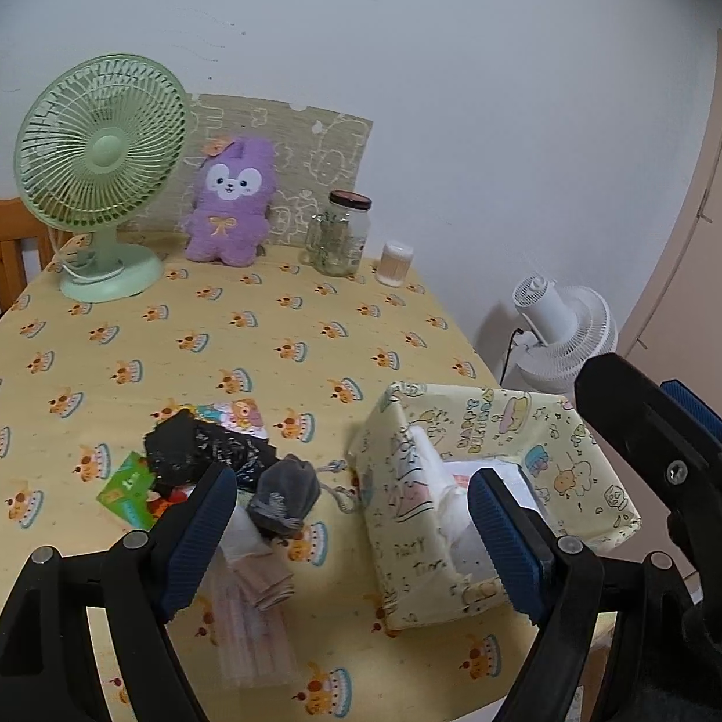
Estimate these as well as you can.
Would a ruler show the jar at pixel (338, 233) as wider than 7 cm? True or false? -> true
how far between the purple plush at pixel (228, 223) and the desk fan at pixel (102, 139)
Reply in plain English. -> About 27.1 cm.
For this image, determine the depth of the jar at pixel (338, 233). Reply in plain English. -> About 55.6 cm from the camera.
